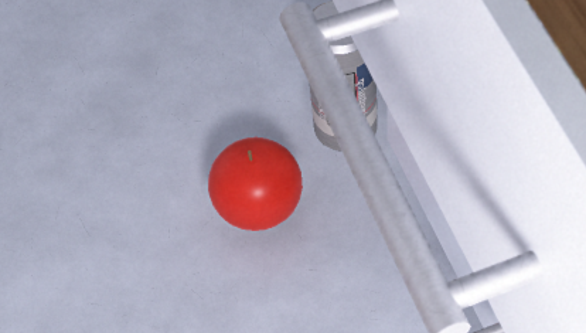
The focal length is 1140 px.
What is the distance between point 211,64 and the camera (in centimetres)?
100.7

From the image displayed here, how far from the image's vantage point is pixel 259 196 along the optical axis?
33.80 inches

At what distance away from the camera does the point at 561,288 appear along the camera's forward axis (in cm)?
29.6

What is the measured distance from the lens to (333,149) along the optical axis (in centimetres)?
94.1

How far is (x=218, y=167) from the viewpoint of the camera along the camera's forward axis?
0.873m

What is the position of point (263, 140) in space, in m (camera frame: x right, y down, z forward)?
(-0.022, -0.020, 0.881)

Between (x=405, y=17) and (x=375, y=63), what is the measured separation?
0.060 m

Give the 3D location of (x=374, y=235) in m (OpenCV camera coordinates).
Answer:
(0.064, 0.054, 0.898)

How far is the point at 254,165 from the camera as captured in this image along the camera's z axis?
2.830 ft

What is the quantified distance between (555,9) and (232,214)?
1.532 feet

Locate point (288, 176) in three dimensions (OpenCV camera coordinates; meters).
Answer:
(-0.004, 0.007, 0.868)

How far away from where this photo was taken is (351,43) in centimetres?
83.5

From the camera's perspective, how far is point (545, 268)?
30.3cm

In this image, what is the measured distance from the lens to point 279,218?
0.877 metres
